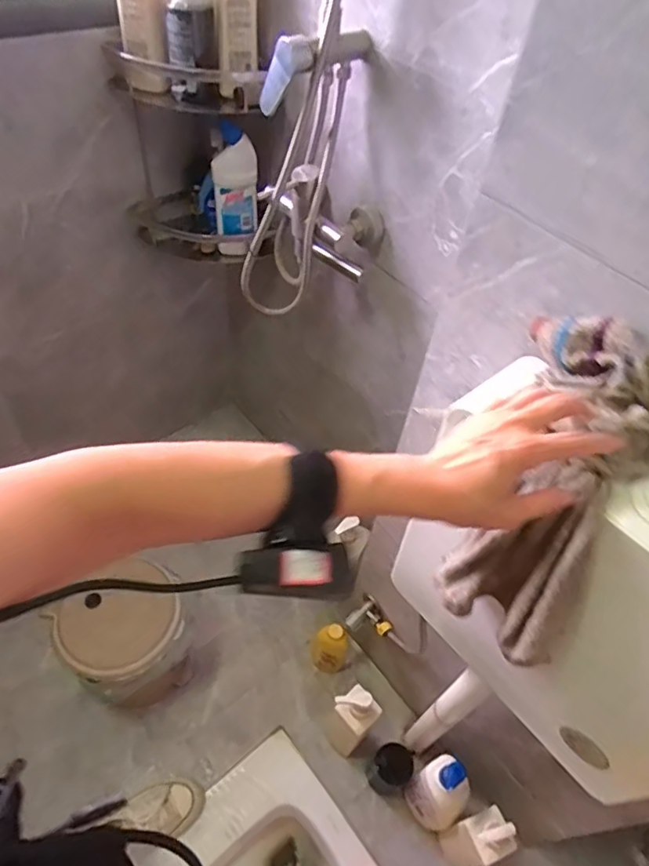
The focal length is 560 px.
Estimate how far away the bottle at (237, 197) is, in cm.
107.2
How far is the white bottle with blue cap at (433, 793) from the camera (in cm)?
104.4
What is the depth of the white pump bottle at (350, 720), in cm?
111.7
